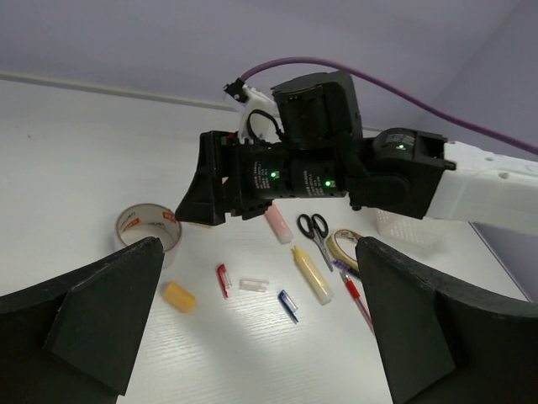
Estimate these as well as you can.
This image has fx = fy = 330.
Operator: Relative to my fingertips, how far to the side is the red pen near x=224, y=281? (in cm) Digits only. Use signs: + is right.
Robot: -5.8
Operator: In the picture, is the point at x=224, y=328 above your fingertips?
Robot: no
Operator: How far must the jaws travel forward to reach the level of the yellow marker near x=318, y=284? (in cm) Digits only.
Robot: 14.5
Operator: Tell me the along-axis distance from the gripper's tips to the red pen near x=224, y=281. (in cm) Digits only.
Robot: 12.6
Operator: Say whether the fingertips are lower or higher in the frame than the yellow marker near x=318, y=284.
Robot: higher
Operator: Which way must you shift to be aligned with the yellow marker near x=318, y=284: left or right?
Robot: right
